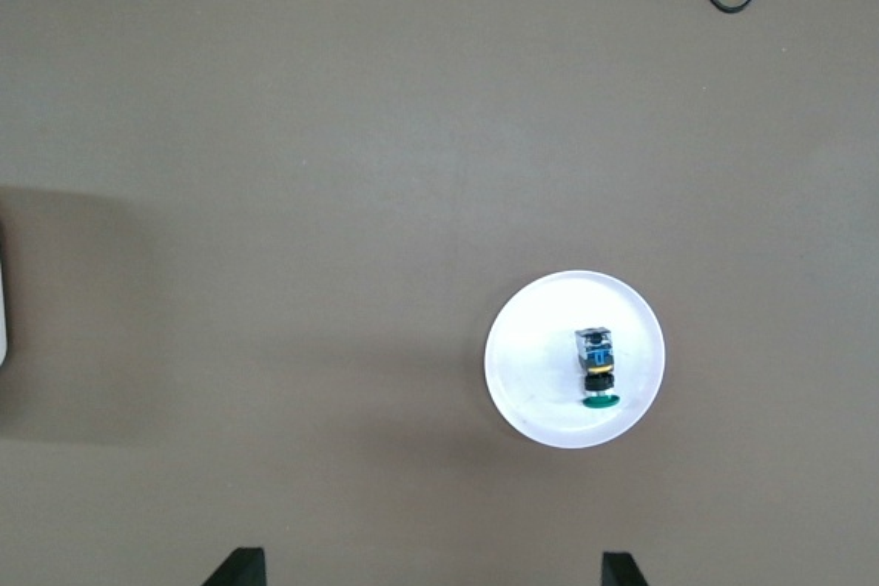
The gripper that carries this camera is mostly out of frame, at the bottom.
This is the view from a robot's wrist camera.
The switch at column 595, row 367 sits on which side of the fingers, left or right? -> Going by the photo, right.
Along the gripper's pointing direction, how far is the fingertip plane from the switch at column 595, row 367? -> 40.7 centimeters along the approach axis.
